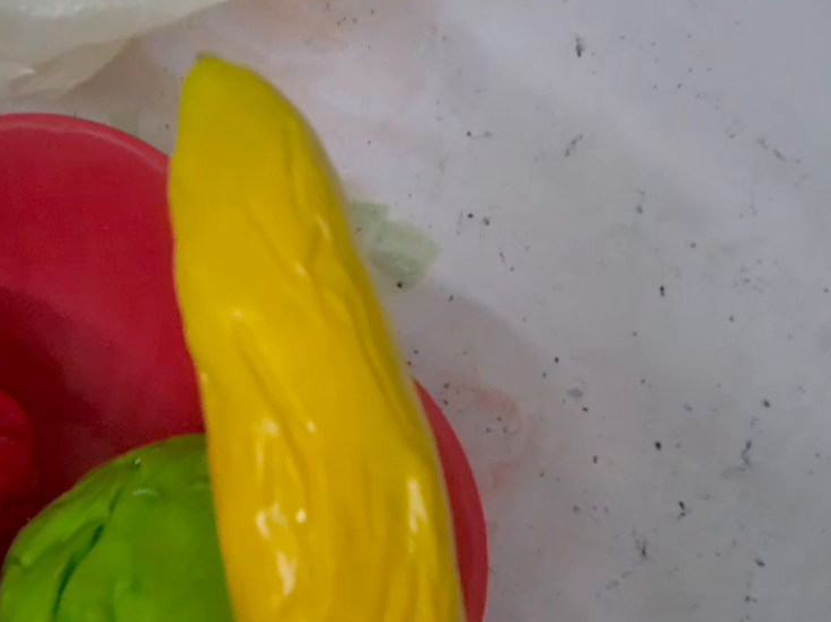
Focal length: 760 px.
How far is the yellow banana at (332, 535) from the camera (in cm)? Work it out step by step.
True span ≈ 2.3 cm
Opposite edges: (222, 550), (450, 521)
Span in the image = √((450 - 222)² + (550 - 521)²) = 230 px
Distance = focal length · true span / span in the image = 760 · 2.3 / 230 = 7.6 cm
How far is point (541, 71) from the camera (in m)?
0.23
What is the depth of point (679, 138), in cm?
23.7
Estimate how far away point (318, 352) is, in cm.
7.5
